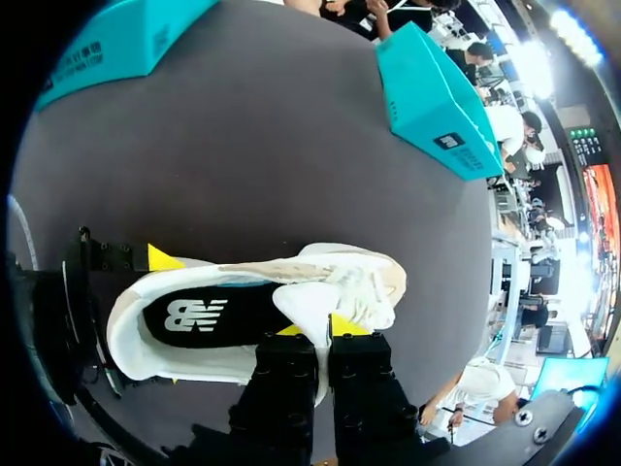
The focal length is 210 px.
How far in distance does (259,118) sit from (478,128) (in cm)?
63.0

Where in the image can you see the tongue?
[305,303]

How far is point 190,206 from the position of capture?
17.2cm

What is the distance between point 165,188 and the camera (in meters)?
0.158

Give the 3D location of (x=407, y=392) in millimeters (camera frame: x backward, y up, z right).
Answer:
(-331, -341, 182)

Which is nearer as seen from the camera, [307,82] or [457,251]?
[307,82]

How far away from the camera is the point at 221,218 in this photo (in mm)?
189

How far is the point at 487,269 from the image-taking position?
0.591 metres

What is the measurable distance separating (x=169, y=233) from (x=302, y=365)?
179mm

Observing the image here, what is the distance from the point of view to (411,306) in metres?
0.329

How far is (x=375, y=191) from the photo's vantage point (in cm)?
29.3

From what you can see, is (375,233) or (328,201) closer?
(328,201)

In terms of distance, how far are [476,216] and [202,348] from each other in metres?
0.741

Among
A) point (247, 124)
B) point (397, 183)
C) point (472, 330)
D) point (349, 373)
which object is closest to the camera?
point (349, 373)

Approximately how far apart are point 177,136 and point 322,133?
0.187 m

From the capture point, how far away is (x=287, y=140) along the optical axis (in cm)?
22.8

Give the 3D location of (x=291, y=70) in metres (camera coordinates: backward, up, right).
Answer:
(-0.231, 0.258, -0.051)

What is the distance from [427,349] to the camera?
0.362 metres
